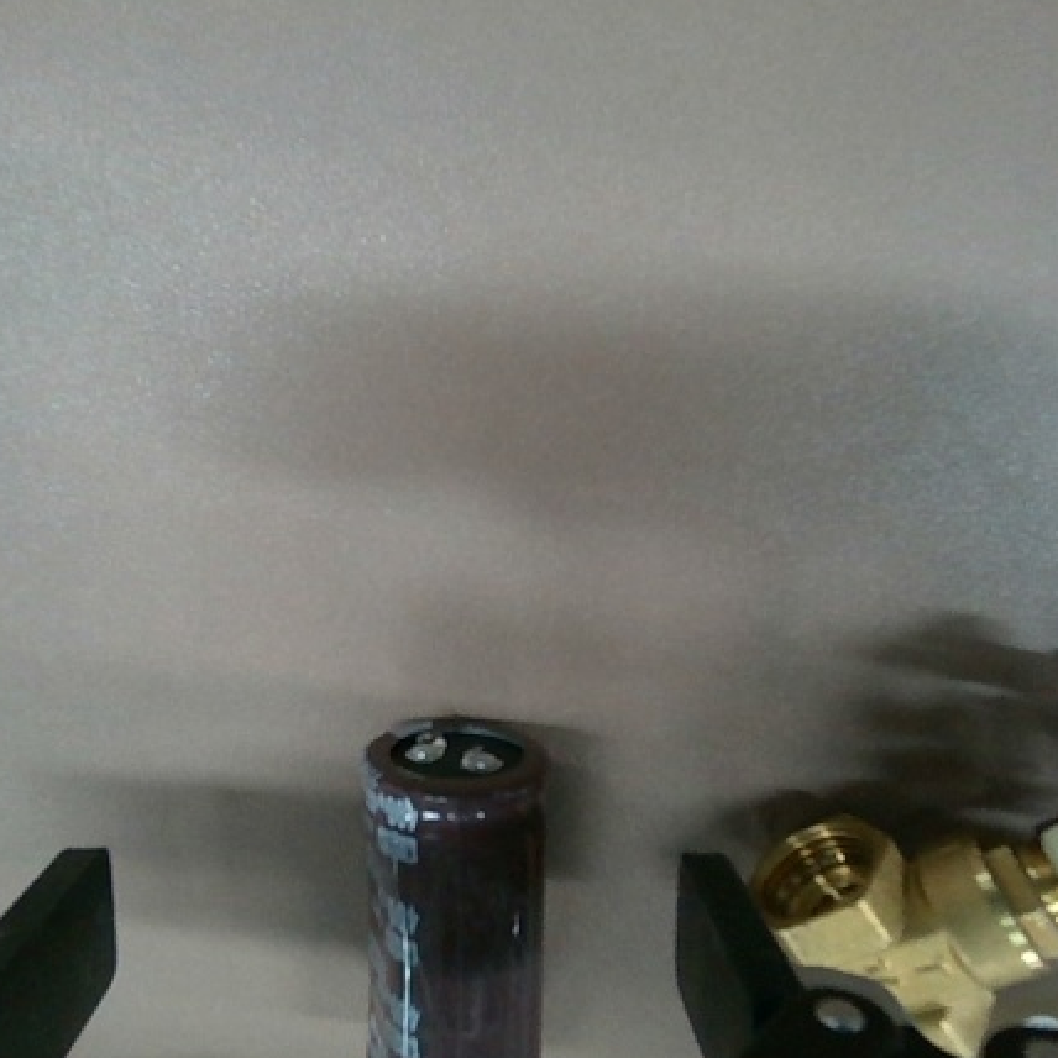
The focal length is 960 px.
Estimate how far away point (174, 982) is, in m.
0.18
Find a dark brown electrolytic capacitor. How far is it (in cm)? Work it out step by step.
Location: (453, 928)
Opposite edges: (369, 922), (542, 922)
Size in the image = 542 - 369 = 173 px
Real size ≈ 2.7 cm
Distance = focal length * real size / size in the image = 960 * 2.7 / 173 = 15.0 cm
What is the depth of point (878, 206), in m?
0.15
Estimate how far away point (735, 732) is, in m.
0.17
